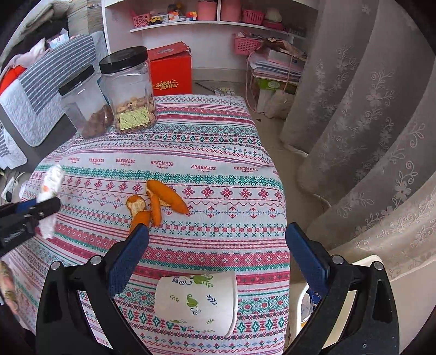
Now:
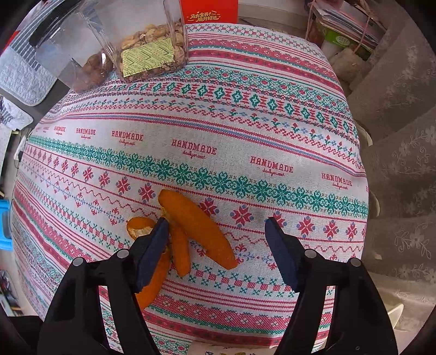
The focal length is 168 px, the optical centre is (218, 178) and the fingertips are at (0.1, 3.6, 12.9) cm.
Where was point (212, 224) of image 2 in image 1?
[174, 194]
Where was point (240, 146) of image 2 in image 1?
[185, 160]
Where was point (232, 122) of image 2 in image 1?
[179, 149]
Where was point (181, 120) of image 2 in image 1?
[155, 151]
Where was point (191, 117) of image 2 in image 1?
[160, 148]
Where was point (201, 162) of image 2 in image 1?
[166, 170]
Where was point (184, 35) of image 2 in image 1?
[154, 105]
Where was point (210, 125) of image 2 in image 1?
[169, 151]
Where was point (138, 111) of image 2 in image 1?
[131, 147]
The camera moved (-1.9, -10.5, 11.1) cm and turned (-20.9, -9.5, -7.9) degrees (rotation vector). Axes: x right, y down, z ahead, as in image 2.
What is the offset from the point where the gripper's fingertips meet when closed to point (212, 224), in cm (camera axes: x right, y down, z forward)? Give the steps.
Match in image 1: (174, 194)
Lens distortion: small
With the camera's turn undone = (174, 194) rotated by (20.9, 9.5, 7.9) degrees = (204, 128)
Shift in y = 128 - 224 = -96 px
Pixels from centre = 128 - 178 = -50 px
Depth = (focal length * move down - pixels from centre * move ahead) / shift = (168 * (-10.5) - (-50) * 11.1) / (-96) = (-1764 - (-555)) / (-96) = -1209 / (-96) = 12.6 cm
Right of the camera = (x - centre x) * depth / focal length = (212 - 218) * 12.6 / 168 = -0.4 cm
Down from the camera = (y - centre y) * depth / focal length = (224 - 178) * 12.6 / 168 = 3.5 cm
Offset = (right, down, depth) - fingertips = (-0.4, 3.5, 12.6) - (0.1, 3.6, 12.9) = (-0.5, -0.1, -0.3) cm
Between the fingers? yes
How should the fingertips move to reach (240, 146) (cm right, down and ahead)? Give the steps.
Match in image 1: (185, 160)
Lens distortion: small
With the camera's turn undone = (185, 160) rotated by (20.9, 9.5, 7.9) degrees = (219, 90)
Shift in y = 90 - 146 = -56 px
Pixels from centre = 90 - 178 = -88 px
Depth = (focal length * move down - pixels from centre * move ahead) / shift = (168 * (-10.5) - (-88) * 11.1) / (-56) = (-1764 - (-976.8)) / (-56) = -787.2 / (-56) = 14.1 cm
Right of the camera = (x - centre x) * depth / focal length = (240 - 218) * 14.1 / 168 = 1.8 cm
Down from the camera = (y - centre y) * depth / focal length = (146 - 178) * 14.1 / 168 = -2.7 cm
Offset = (right, down, depth) - fingertips = (1.8, -2.7, 14.1) - (0.1, 3.6, 12.9) = (1.7, -6.3, 1.2) cm
Between the fingers? no
